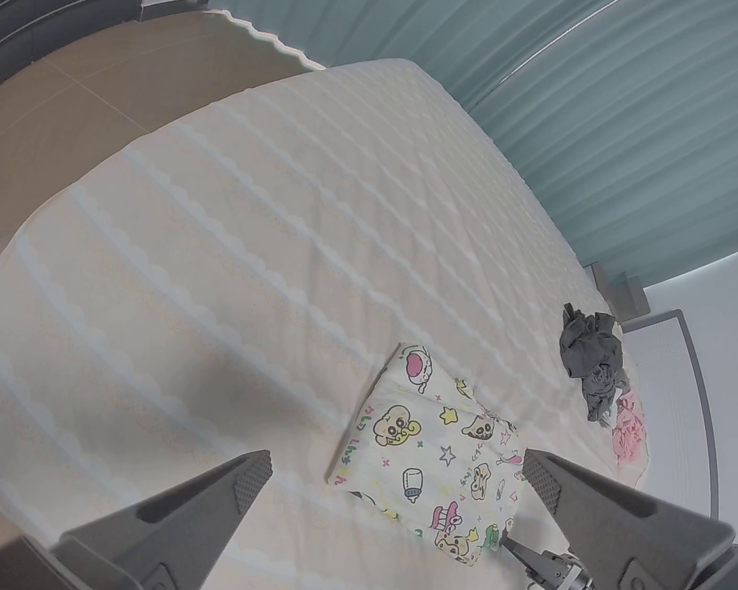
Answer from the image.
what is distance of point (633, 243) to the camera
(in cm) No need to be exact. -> 125 centimeters.
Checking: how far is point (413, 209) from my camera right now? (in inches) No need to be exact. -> 18 inches.
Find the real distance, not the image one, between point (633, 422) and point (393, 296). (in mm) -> 1177 millimeters.
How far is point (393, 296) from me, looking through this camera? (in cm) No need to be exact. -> 36 centimeters.
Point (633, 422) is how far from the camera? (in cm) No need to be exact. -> 70 centimeters.
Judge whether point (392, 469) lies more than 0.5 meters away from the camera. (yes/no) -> No.
